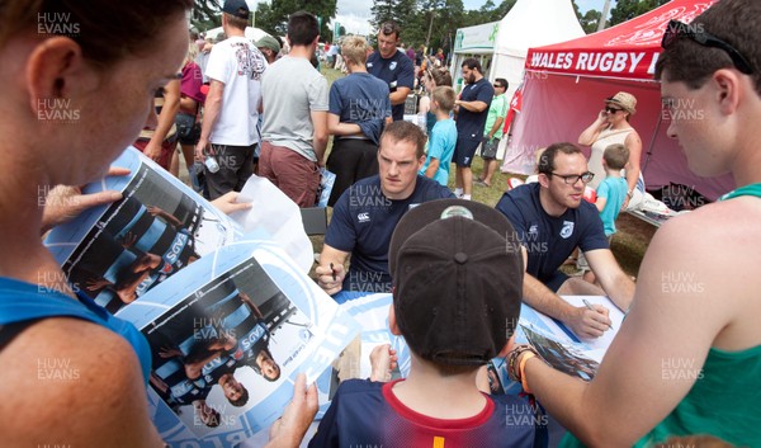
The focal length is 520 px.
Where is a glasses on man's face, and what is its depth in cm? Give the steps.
Position in the image: (704, 41)
Edges: (666, 27), (752, 69)
Apparent span = sqrt((752 - 666)^2 + (69 - 27)^2) = 96 px
Physical span ≈ 16.6 cm
Distance = focal length * physical span / apparent span = 520 * 16.6 / 96 = 89.9 cm
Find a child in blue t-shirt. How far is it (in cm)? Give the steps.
Position in the image: (611, 192)
Edges: (594, 282), (619, 144)
Apparent span = sqrt((619 - 594)^2 + (282 - 144)^2) = 140 px
Physical span ≈ 87.0 cm
Distance = focal length * physical span / apparent span = 520 * 87.0 / 140 = 323.1 cm
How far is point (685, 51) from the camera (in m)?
0.92
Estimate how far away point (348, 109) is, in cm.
302.6
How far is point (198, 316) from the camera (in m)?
0.96
